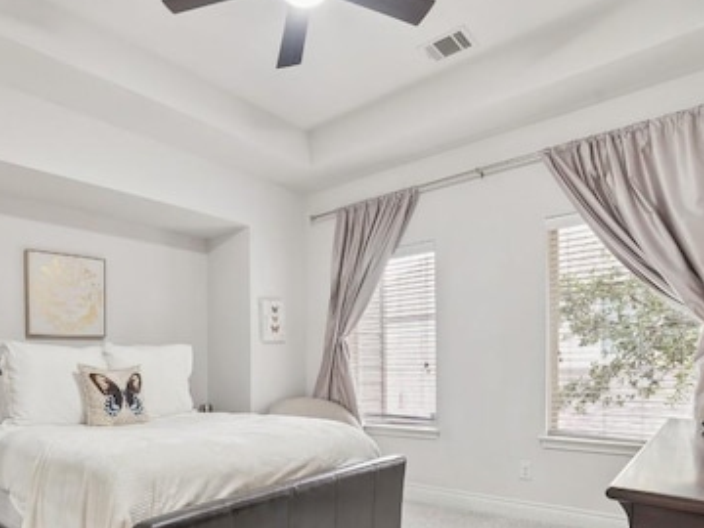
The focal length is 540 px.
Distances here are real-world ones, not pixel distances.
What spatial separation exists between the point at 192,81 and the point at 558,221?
8.24 ft

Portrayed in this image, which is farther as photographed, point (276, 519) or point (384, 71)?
point (384, 71)

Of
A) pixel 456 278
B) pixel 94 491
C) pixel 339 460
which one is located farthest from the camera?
pixel 456 278

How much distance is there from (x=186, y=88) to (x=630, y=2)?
8.12 feet

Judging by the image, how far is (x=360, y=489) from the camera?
8.04 feet

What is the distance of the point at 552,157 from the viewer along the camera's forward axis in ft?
12.5

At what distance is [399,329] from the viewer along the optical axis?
14.4 feet

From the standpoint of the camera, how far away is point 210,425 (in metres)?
2.75

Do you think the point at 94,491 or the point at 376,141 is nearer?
the point at 94,491

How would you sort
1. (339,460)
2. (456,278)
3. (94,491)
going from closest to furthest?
(94,491) → (339,460) → (456,278)

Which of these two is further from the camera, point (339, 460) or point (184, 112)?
point (184, 112)

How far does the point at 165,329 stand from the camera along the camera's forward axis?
14.2 ft

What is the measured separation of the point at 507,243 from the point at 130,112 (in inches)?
103

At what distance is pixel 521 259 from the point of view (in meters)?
3.87

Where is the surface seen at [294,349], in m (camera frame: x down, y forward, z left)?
(0.77, 4.79, 0.54)

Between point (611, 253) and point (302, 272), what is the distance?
7.94 ft

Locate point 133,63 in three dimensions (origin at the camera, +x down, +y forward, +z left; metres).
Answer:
(-1.17, 3.15, 1.30)

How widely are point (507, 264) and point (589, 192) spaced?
2.09 ft

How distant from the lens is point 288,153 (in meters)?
4.29

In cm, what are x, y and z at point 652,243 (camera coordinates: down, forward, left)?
(-8, 337, -160)

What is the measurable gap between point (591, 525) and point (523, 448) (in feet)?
1.83

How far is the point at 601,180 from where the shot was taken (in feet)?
11.8

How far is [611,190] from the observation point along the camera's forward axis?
3558 mm
